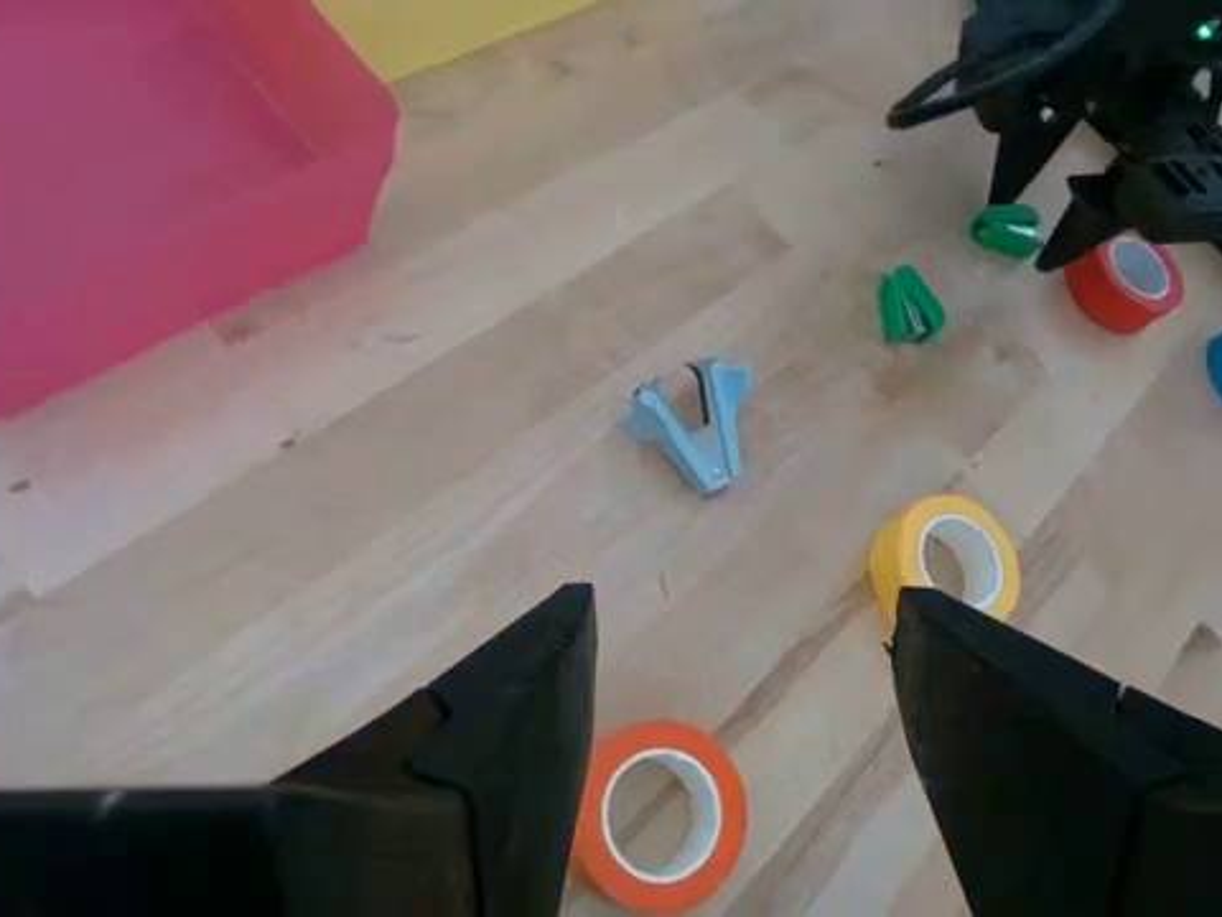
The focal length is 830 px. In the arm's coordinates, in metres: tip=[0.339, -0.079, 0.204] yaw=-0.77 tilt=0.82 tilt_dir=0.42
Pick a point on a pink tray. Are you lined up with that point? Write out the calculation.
Pink tray: at (115, 154)
Where the gripper would land if lowered vertically: (476, 737)
Offset right in the picture ≈ -0.163 m
Offset up in the picture ≈ 0.221 m
Picture right, in the arm's axes = (cos(yaw), sin(yaw)) = (cos(-0.77), sin(-0.77)) = (0.718, -0.696)
Picture up, in the arm's axes = (-sin(yaw), cos(yaw)) = (0.696, 0.718)
Move = offset right × picture right + offset up × picture up = -0.163 × (0.718, -0.696) + 0.221 × (0.696, 0.718) = (0.037, 0.272) m
New position = tip + move = (0.339, -0.079) + (0.037, 0.272) = (0.376, 0.193) m
Distance to move = √(0.037² + 0.272²) = 0.275 m
Lined up (within 0.02 m)? 0.275 ≥ 0.02, so no
